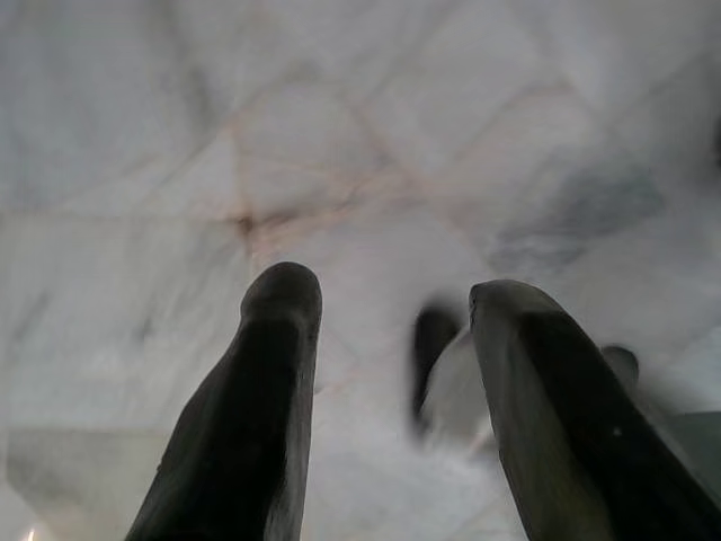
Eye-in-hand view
is the spot at pixel (336, 342) closer than 60 in to the camera
=> yes
What depth would a depth sensor at the camera report for the spot at pixel (166, 271), in inches?
=> It's 25.6 in away.
Depth of the spot at pixel (343, 259) from the viewer, in inches?
=> Approximately 25.2 in.
How far does the spot at pixel (571, 97) lie from the point of view of this shot, in inches?
=> About 24.2 in.
Please tell me the depth of the spot at pixel (168, 390) as seen from the camera. Give it in inches.
=> Roughly 26.0 in.
Tell me the distance from the viewpoint to the spot at pixel (228, 49). Give it in inches.
=> I'd say 24.2 in.
How far off is the spot at pixel (245, 50) from whoever took this picture, in inches?
=> About 24.1 in.
